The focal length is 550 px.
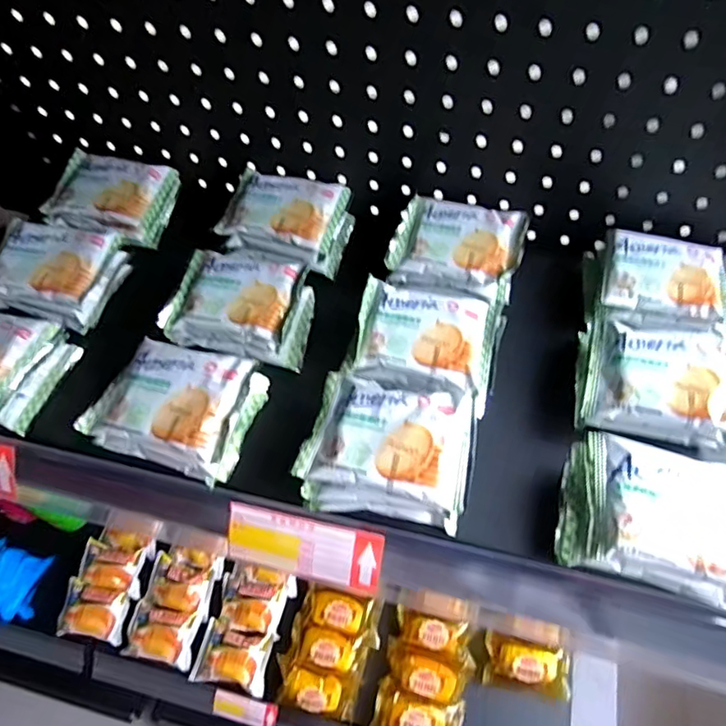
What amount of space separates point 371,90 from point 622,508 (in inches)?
9.12

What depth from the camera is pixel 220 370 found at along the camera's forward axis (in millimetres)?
329

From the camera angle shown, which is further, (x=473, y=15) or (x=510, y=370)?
(x=510, y=370)

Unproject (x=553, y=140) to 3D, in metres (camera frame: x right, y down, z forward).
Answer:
(0.053, -0.062, 0.156)

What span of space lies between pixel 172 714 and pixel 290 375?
950 millimetres

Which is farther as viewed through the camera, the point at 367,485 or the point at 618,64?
the point at 367,485

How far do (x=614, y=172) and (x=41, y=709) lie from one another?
5.824 feet

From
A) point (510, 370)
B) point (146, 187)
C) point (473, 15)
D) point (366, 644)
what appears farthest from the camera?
point (366, 644)

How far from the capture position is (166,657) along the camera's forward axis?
77.8 centimetres

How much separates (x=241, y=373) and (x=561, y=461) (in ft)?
0.647

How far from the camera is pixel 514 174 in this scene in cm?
38.3

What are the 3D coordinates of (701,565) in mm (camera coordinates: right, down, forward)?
(162, 97, 266)

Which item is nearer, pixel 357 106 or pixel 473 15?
pixel 473 15

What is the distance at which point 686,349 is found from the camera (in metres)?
0.327

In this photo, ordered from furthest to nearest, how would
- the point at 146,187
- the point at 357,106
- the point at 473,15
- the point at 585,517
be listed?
the point at 146,187 → the point at 585,517 → the point at 357,106 → the point at 473,15

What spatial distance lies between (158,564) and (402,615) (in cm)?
37.1

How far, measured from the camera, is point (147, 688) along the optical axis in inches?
31.30

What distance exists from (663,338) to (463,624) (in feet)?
1.943

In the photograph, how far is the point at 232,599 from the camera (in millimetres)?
813

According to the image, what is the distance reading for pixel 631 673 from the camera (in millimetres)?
1452

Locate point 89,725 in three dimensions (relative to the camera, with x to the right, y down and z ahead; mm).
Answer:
(-693, 918, 1404)

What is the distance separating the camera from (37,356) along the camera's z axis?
351mm

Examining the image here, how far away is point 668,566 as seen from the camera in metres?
0.269
